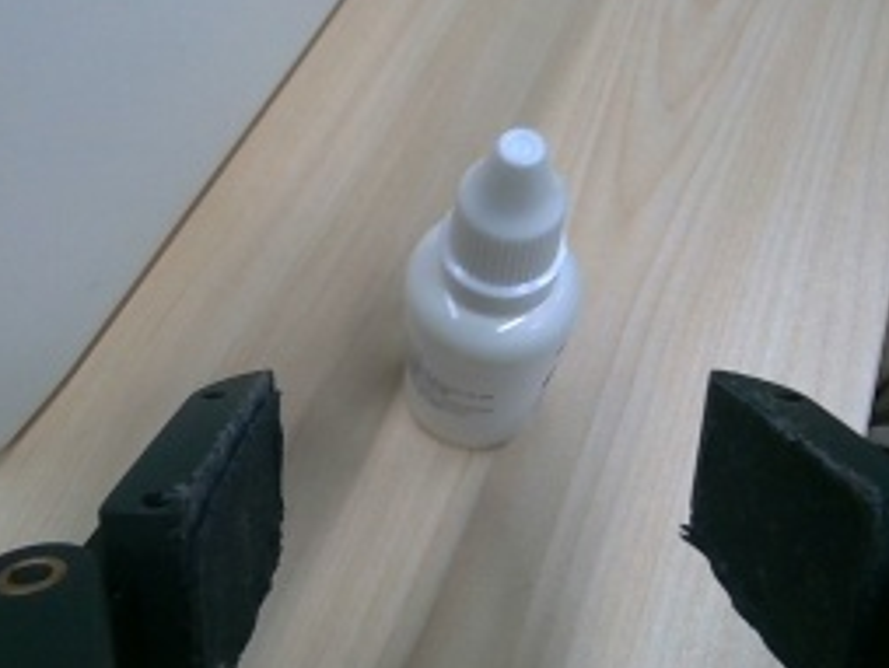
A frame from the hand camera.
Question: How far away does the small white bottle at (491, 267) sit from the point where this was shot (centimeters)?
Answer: The camera is 11.6 cm from the small white bottle at (491, 267).

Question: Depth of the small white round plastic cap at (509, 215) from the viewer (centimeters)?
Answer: It's about 10.8 cm away.

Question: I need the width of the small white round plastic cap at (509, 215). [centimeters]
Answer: It measures about 1.6 cm.

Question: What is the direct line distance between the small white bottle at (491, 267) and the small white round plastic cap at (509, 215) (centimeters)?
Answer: Roughly 1.0 cm.

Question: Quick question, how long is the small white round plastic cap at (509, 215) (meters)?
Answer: Roughly 0.024 m.

